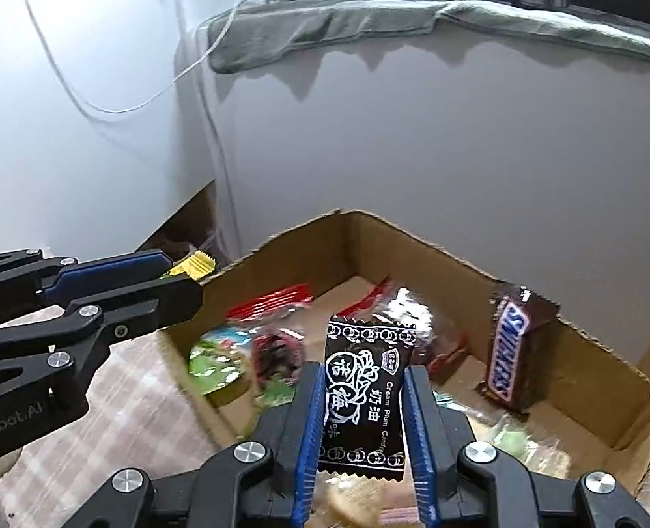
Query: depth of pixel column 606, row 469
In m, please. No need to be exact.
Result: 0.17m.
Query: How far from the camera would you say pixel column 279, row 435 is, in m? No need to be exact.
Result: 0.09m.
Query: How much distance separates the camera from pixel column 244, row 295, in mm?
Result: 276mm.
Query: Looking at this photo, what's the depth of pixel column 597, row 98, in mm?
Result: 429mm.
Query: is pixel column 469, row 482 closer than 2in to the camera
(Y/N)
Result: N.
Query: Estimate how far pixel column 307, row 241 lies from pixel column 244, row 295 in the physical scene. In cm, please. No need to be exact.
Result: 6cm.
